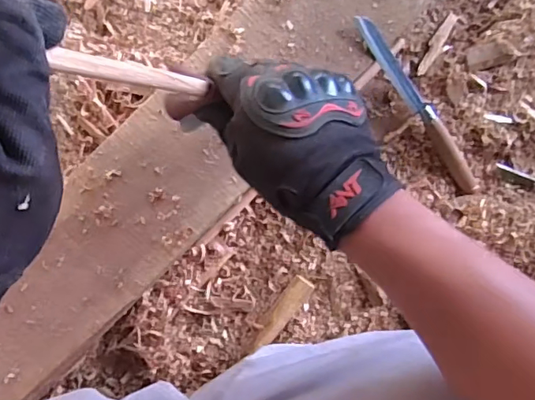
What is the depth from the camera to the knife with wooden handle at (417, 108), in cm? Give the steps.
Opposite edges: (360, 17), (474, 192)
True size across the view ≈ 20.6 cm
Apparent size = √((474 - 360)² + (192 - 17)²) = 209 px
Focal length ≈ 510 px
Depth = focal length × true size / apparent size = 510 × 20.6 / 209 = 50.3 cm
